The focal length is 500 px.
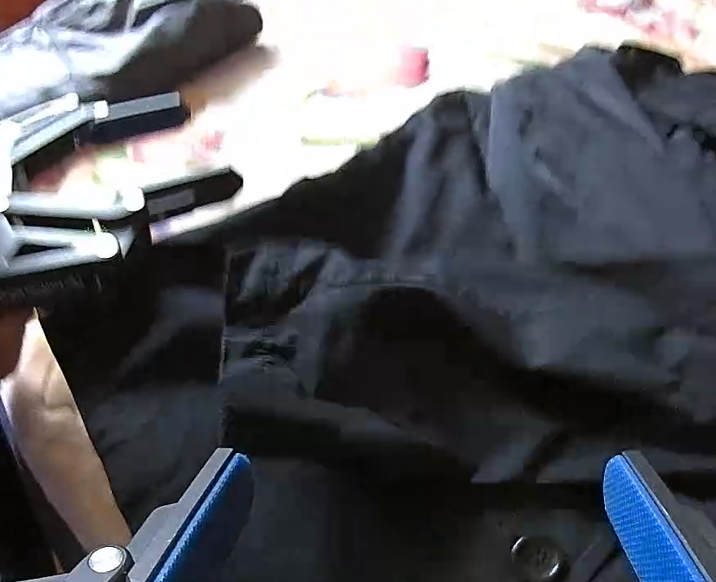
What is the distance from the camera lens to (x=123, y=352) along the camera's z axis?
27.5 cm

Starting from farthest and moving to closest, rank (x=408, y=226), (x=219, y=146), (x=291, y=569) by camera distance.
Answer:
(x=219, y=146)
(x=408, y=226)
(x=291, y=569)

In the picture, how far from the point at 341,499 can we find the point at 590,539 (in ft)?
0.426

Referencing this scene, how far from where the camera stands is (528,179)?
0.381 m

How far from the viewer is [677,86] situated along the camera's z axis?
45.3 cm

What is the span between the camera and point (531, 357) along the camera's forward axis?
27.8 centimetres

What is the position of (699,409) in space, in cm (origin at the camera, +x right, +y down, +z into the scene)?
(19.9, 6.8, 25.1)

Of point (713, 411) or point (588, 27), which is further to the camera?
point (588, 27)

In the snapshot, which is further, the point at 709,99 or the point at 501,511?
the point at 709,99

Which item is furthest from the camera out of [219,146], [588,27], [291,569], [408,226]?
[588,27]

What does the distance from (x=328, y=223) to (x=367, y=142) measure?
15.2 cm

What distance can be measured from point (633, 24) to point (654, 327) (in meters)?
0.554

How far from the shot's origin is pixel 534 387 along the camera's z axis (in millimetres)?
274

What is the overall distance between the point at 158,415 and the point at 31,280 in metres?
0.119

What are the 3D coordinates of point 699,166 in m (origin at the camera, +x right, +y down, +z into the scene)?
(0.306, -0.121, 0.389)

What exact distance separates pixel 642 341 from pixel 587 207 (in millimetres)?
129

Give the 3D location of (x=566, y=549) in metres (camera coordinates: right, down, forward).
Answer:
(0.101, 0.129, 0.219)

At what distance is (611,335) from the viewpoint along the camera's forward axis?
285 mm

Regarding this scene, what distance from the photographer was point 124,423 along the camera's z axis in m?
0.264

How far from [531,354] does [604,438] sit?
0.212ft

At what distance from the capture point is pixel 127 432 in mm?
261

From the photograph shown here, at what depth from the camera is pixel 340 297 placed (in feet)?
0.873

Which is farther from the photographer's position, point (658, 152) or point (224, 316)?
point (658, 152)
